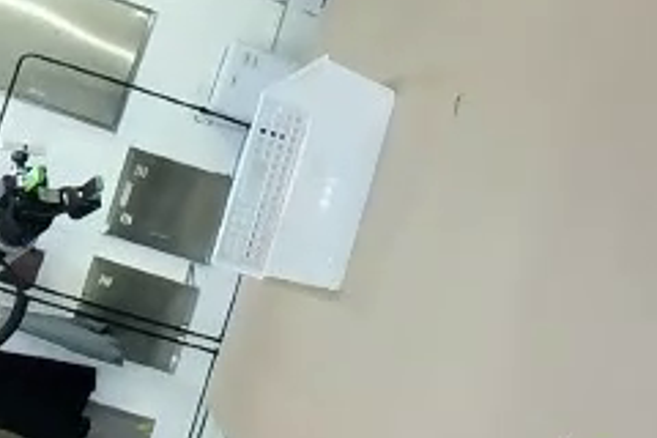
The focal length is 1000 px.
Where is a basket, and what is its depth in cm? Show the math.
Position in the image: (305, 173)
Edges: (273, 277), (337, 64)
Apparent size = √((337 - 273)² + (277 - 64)²) = 222 px
Physical size ≈ 19.4 cm
Depth = focal length · physical size / apparent size = 1000 · 19.4 / 222 = 87.4 cm
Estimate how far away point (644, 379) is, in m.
0.42
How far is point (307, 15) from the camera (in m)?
4.48
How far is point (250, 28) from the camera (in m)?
4.44
